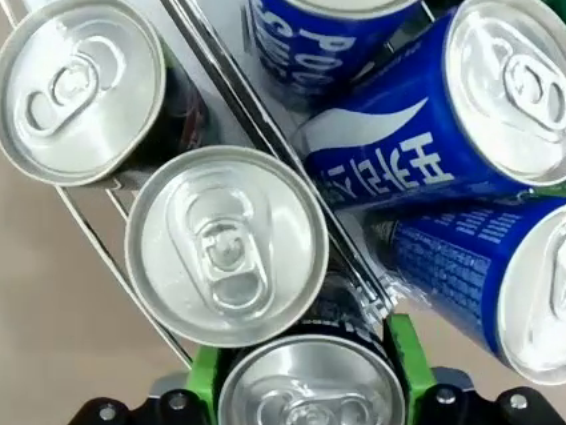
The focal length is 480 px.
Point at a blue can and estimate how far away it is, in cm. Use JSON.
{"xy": [478, 109], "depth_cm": 10.7}
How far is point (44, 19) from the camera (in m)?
0.110
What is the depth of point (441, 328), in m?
0.263
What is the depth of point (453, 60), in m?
0.106
